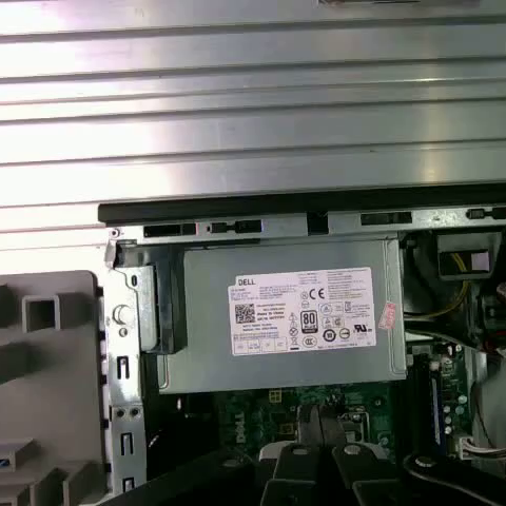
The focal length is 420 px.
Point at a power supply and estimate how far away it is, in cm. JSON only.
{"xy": [285, 317], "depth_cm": 22.4}
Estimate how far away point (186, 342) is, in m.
0.221
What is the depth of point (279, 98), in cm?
38.5
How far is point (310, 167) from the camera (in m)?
0.385
